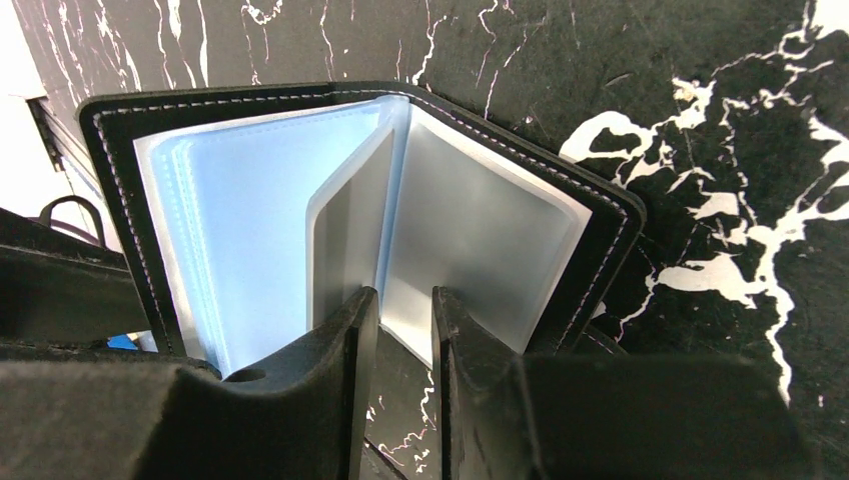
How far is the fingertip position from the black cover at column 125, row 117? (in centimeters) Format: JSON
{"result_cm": 9.2}
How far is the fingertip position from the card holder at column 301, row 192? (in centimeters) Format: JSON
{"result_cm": 5.0}
